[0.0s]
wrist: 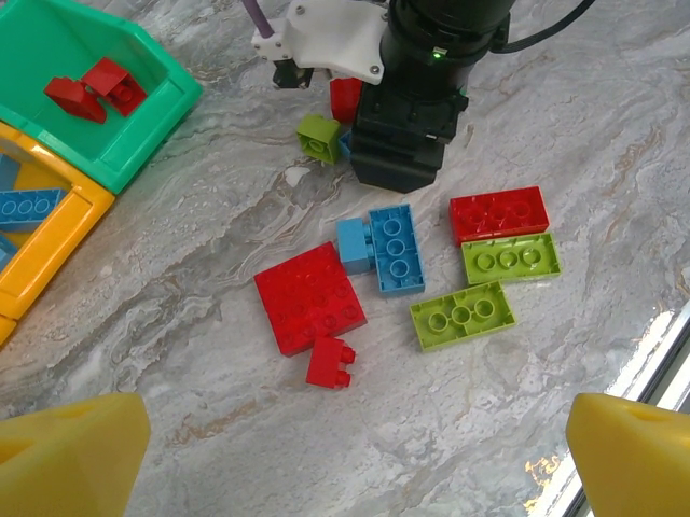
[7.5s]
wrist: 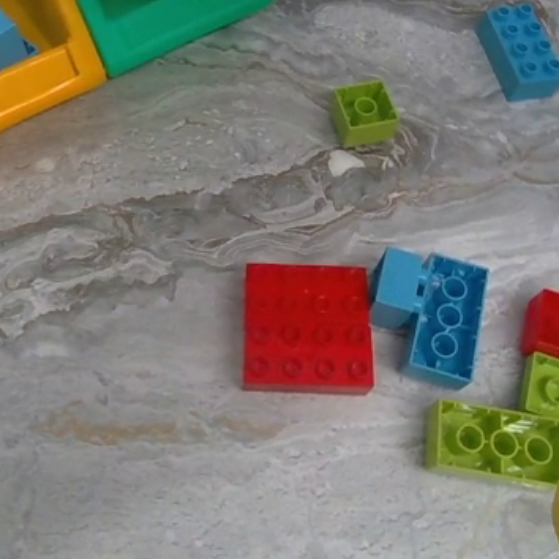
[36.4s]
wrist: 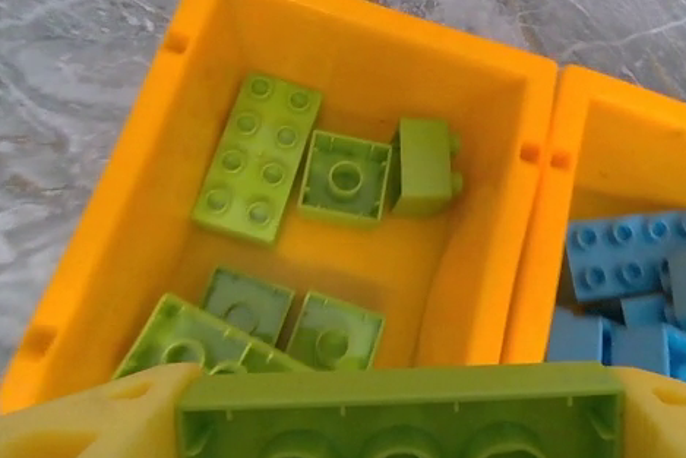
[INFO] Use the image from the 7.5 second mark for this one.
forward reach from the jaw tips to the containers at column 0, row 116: 27.6 centimetres.
